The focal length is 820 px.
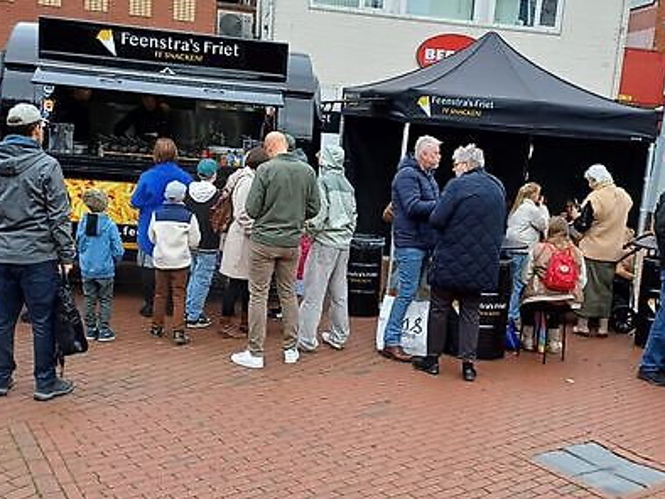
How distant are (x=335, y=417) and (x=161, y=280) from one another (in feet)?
7.56

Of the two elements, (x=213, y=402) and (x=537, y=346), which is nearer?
(x=213, y=402)

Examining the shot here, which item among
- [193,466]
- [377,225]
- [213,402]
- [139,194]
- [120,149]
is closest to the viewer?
[193,466]

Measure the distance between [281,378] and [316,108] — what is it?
4.48 m

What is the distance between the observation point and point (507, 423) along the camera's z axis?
560cm

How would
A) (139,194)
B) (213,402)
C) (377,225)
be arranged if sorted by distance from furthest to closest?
(377,225), (139,194), (213,402)

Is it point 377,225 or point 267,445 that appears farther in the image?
point 377,225

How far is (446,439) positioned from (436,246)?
1.82 metres

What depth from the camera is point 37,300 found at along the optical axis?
207 inches

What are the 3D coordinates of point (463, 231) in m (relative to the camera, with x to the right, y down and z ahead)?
(1.00, -0.14, 6.25)

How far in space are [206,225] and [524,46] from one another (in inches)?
622

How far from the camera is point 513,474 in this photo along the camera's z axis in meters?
4.78

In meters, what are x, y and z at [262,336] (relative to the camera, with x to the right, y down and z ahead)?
(-0.55, 0.68, 6.43)

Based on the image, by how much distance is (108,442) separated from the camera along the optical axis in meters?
4.82

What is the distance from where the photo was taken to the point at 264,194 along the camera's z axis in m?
6.25

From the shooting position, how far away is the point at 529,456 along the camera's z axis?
5076 millimetres

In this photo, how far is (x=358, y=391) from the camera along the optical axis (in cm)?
605

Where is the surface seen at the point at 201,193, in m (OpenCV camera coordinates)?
(-1.15, -0.50, 7.28)

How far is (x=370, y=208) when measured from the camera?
37.5 feet

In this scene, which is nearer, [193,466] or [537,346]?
[193,466]

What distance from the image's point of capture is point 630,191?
10758mm

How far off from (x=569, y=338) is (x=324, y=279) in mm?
2857

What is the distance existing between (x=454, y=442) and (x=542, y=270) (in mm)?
2467
